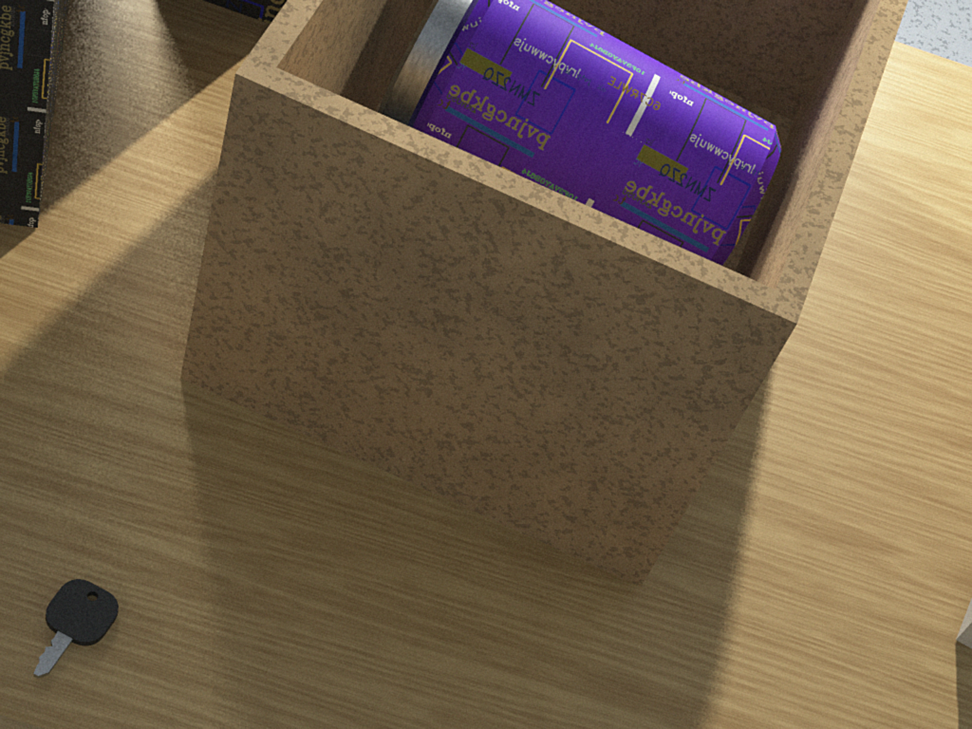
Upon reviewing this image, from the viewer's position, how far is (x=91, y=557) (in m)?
0.68

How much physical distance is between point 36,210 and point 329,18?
0.557ft

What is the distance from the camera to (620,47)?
0.72 meters

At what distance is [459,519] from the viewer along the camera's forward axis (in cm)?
73.0

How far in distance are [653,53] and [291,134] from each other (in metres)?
0.34

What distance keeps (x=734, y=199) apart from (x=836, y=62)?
0.12 meters

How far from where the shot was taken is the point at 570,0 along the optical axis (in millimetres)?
908

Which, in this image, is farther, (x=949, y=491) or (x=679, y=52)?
(x=679, y=52)

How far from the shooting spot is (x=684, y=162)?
2.318 ft

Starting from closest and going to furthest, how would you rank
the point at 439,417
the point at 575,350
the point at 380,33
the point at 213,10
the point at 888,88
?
the point at 575,350, the point at 439,417, the point at 380,33, the point at 213,10, the point at 888,88

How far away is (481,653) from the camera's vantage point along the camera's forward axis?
697 mm

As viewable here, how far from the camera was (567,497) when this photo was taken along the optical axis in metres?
0.71

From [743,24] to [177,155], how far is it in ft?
0.91

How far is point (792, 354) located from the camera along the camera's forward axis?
0.82 metres

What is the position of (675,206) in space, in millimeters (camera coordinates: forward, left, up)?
(709, -72, 60)

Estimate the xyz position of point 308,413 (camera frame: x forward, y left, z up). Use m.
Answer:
(0.726, 0.069, -0.019)

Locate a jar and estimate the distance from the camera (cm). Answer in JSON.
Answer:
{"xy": [586, 119], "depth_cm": 70.5}

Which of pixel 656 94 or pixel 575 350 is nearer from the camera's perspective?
pixel 575 350
